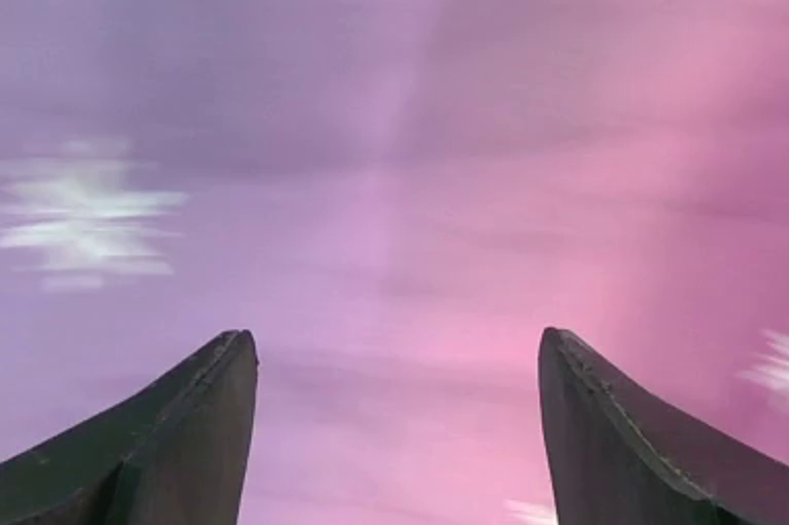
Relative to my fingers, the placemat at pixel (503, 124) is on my right.
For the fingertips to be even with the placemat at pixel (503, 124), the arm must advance nine centimetres.
